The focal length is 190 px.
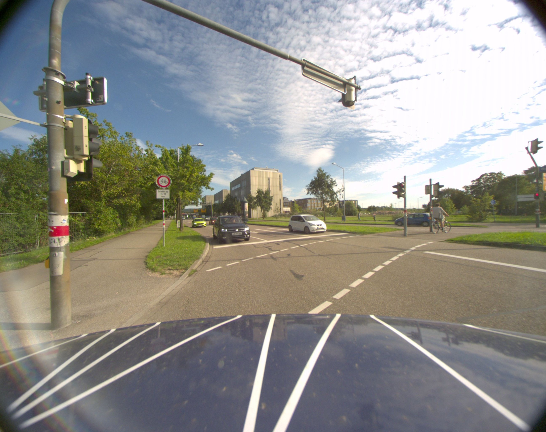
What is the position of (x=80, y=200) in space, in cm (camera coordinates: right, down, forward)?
(-1444, -135, 1433)

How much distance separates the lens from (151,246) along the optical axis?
1065 centimetres

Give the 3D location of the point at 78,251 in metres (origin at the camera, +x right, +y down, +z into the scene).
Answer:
(-9.45, 1.60, 9.28)

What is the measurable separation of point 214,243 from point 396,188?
37.8 ft

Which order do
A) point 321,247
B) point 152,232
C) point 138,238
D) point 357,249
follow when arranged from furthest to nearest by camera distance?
point 152,232, point 138,238, point 321,247, point 357,249

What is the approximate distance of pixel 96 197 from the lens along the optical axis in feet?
47.4

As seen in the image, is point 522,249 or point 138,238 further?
point 138,238

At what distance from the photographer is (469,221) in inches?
962

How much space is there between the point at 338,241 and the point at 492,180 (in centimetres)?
9595

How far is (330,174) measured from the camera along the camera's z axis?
1453 inches

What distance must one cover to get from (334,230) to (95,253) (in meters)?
14.8

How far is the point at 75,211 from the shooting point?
1577 cm

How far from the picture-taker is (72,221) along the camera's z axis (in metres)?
11.4

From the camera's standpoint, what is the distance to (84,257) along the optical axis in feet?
26.7

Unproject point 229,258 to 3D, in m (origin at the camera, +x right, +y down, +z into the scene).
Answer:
(-1.83, 1.65, 7.92)

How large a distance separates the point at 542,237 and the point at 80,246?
15417 millimetres

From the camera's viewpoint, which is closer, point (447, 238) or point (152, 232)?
point (447, 238)

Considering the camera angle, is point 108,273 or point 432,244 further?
point 432,244

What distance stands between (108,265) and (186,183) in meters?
11.8

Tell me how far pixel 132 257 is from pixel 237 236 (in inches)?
191

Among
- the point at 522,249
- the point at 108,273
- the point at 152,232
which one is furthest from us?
the point at 152,232

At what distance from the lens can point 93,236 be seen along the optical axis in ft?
41.7

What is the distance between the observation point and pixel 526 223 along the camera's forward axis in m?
20.8
